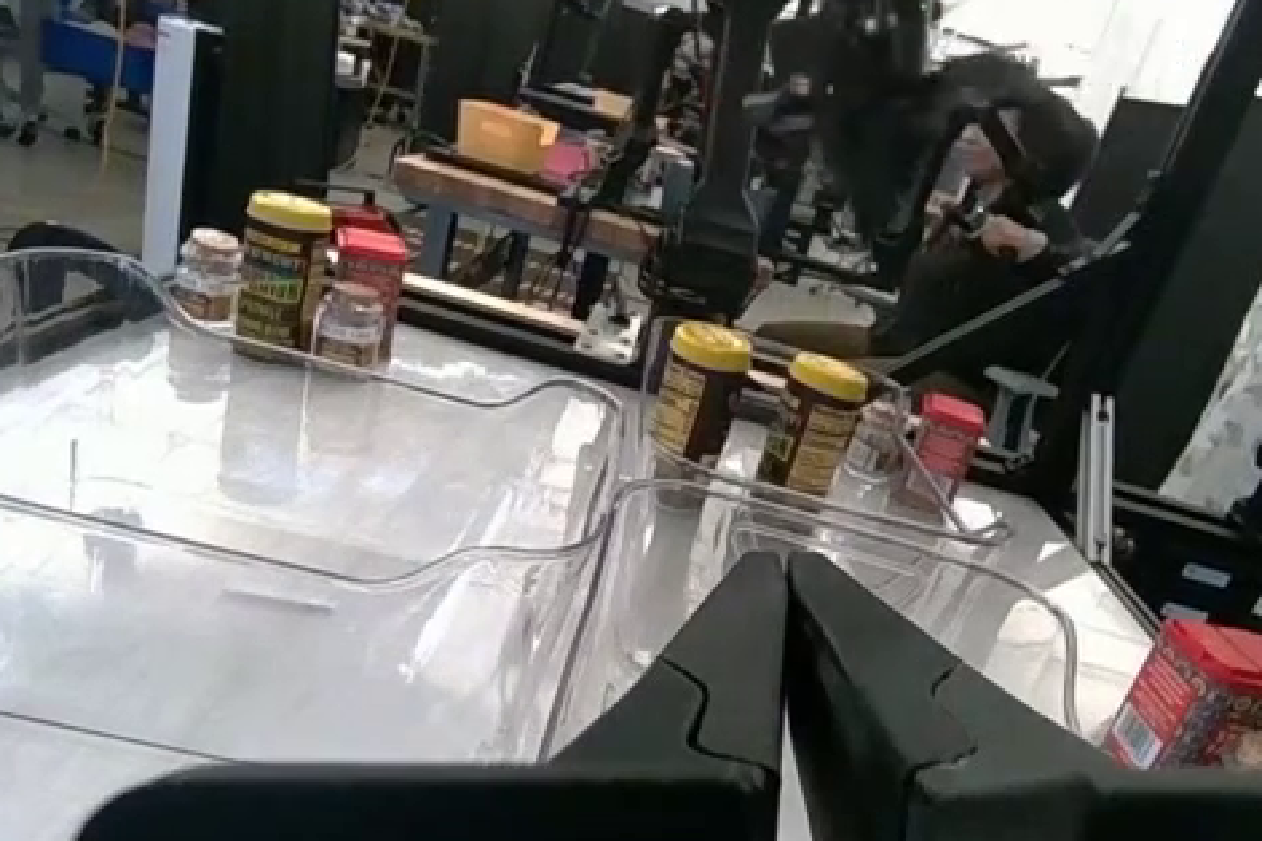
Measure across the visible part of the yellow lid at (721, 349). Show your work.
True span ~ 4.8 cm
Opposite edges: (673, 337), (748, 356)
Apparent span = sqrt((748 - 673)**2 + (356 - 337)**2) = 77 px
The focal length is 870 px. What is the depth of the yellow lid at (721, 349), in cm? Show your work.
Depth = focal length * true span / apparent span = 870 * 4.8 / 77 = 54.2 cm
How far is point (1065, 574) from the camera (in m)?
0.650
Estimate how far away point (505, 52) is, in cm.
326.2
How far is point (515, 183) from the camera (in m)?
1.958
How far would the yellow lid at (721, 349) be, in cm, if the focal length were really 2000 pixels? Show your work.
Depth = focal length * true span / apparent span = 2000 * 4.8 / 77 = 124.7 cm
